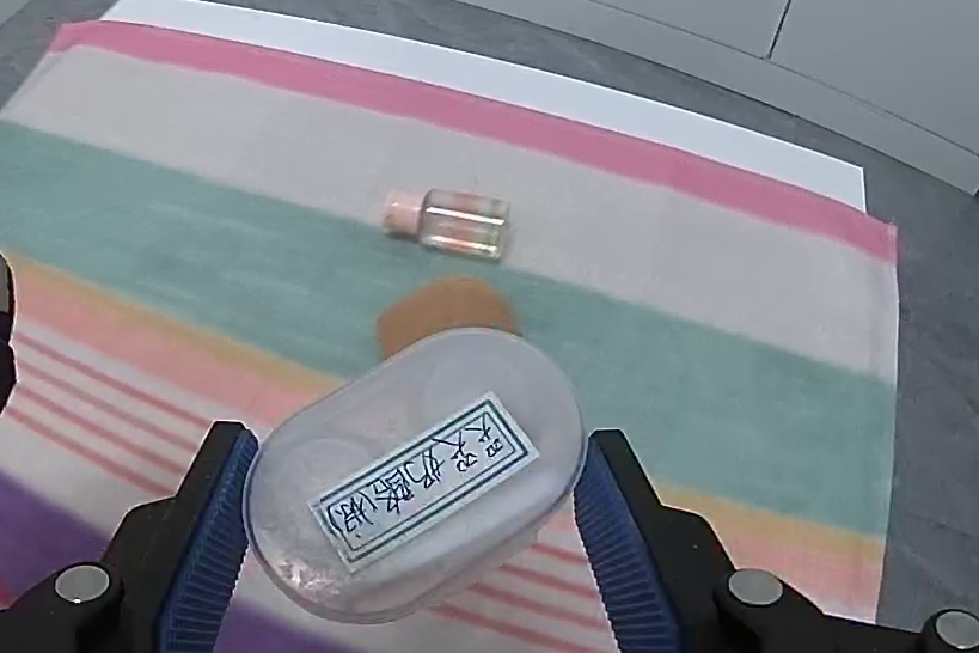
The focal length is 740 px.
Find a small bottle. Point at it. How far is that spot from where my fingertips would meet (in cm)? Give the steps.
Where the fingertips would meet: at (413, 456), depth ≈ 12.9 cm
Small bottle: at (450, 219), depth ≈ 35.6 cm
Forward = object depth - fingertip depth = 35.6 - 12.9 = 22.7 cm
Right of the fingertips ≈ 1.9 cm
Down from the fingertips ≈ -5.3 cm
Distance = sqrt(forward^2 + right^2 + down^2) = sqrt(22.7^2 + 1.9^2 + (-5.3)^2) = 23.4 cm
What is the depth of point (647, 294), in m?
0.351
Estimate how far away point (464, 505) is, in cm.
10.4
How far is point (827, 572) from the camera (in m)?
0.262
